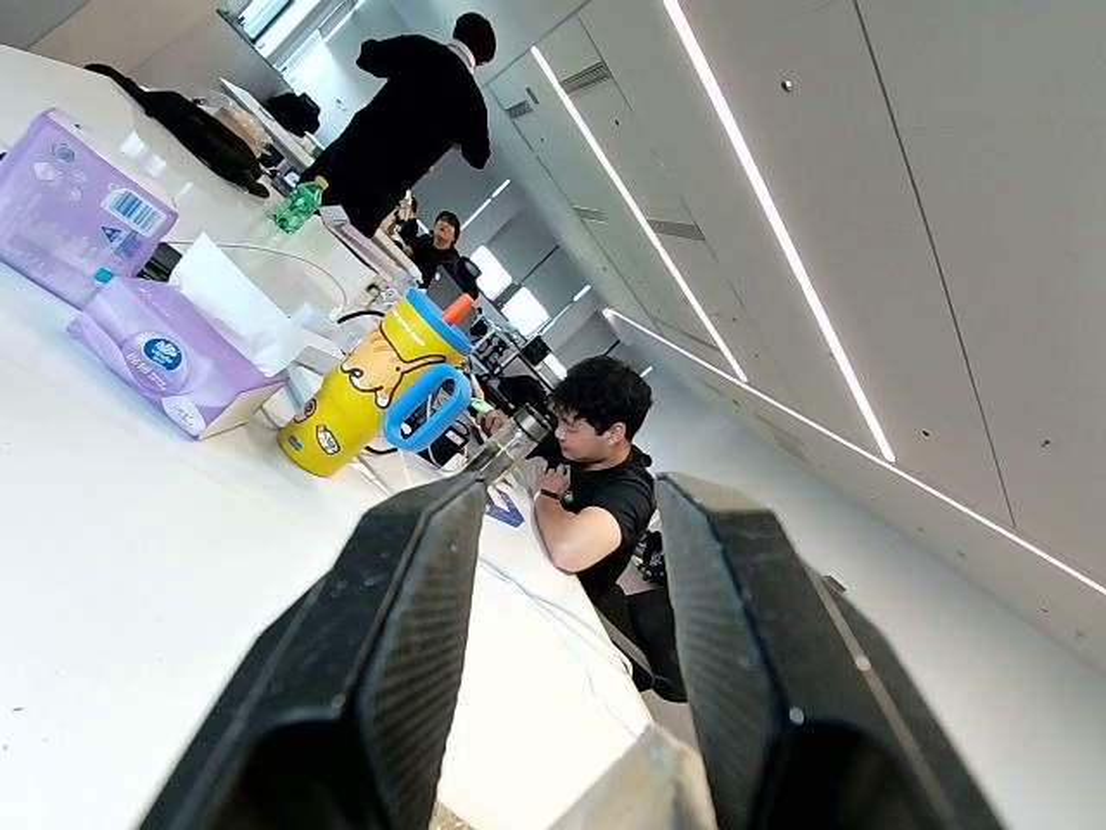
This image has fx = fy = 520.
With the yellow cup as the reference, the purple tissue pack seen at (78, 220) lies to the left in the picture.
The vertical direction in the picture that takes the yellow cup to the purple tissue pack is up.
